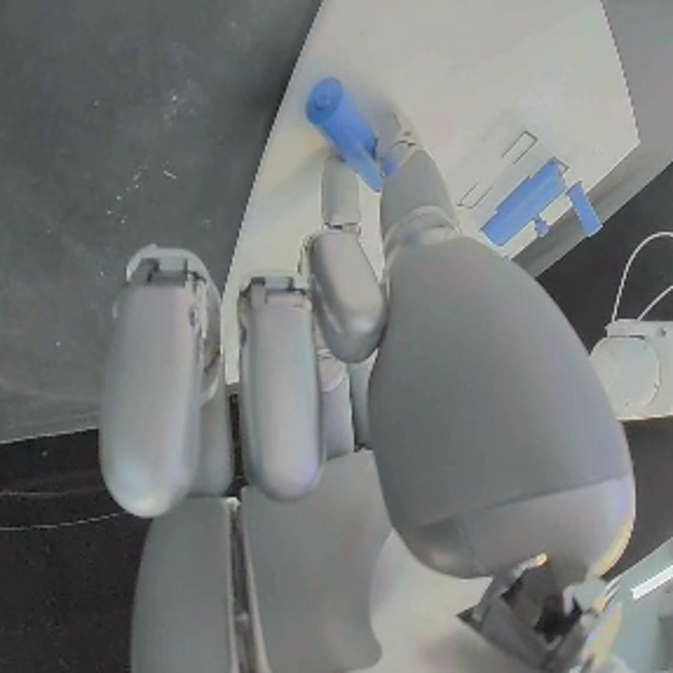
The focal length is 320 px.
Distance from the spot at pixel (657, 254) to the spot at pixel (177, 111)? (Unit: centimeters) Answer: Roughly 89.0 cm in a straight line.
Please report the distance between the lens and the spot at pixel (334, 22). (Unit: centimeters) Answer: Roughly 7.4 cm from the viewpoint.
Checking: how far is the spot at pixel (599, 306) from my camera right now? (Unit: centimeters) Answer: About 62.6 cm from the camera.
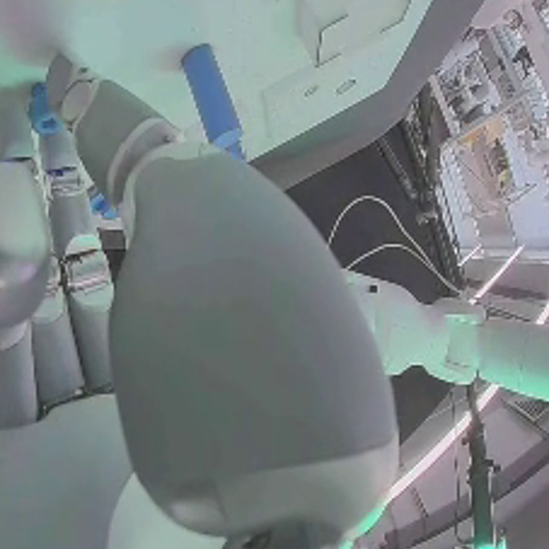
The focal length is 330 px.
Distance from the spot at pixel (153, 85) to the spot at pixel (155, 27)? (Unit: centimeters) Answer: Roughly 3.8 cm in a straight line.
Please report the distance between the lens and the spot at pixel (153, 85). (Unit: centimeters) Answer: Roughly 14.3 cm from the viewpoint.
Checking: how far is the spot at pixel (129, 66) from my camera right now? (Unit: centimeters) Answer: About 11.9 cm from the camera.
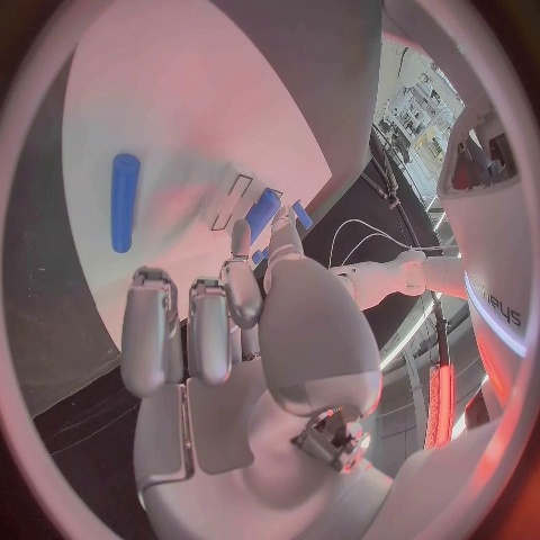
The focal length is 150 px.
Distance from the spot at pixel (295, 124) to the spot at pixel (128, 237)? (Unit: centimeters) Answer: Roughly 15.5 cm in a straight line.
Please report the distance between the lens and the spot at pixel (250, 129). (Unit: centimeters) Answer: Roughly 9.4 cm from the viewpoint.
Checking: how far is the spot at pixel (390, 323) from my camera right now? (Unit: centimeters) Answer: About 85.8 cm from the camera.
